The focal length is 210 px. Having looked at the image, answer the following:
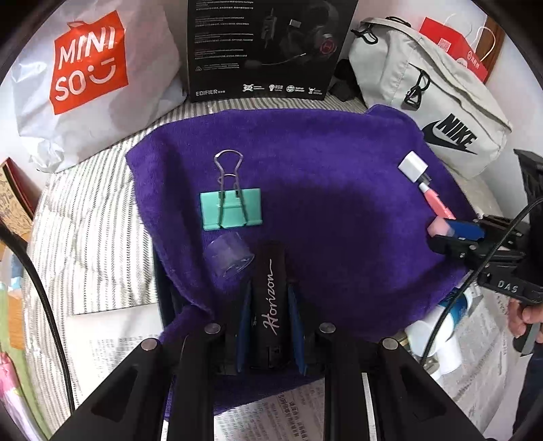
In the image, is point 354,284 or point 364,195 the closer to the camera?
point 354,284

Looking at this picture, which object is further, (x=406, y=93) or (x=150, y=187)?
(x=406, y=93)

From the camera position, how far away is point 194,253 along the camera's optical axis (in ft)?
0.41

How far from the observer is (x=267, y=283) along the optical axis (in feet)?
0.39

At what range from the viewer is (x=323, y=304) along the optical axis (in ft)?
0.43

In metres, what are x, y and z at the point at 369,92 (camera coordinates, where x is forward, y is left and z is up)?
(0.258, -0.170, 0.239)

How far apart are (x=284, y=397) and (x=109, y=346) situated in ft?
0.41

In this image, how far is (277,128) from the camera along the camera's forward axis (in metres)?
0.19

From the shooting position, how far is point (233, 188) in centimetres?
16.4

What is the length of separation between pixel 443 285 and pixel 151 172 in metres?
0.23

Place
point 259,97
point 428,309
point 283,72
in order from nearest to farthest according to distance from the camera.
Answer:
point 428,309
point 283,72
point 259,97

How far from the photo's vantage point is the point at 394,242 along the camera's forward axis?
16.3 centimetres

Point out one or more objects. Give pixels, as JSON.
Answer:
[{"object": "white shopping bag", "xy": [85, 78]}, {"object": "striped bed", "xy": [85, 217]}, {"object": "black headset box", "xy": [268, 48]}]

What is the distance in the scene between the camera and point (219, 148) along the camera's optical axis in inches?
6.83

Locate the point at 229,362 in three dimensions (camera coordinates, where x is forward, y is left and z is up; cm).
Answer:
(6.6, 1.4, -4.7)

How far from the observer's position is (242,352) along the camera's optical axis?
76 millimetres

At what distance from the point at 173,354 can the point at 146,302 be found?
74 millimetres

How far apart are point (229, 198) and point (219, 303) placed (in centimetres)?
6.9
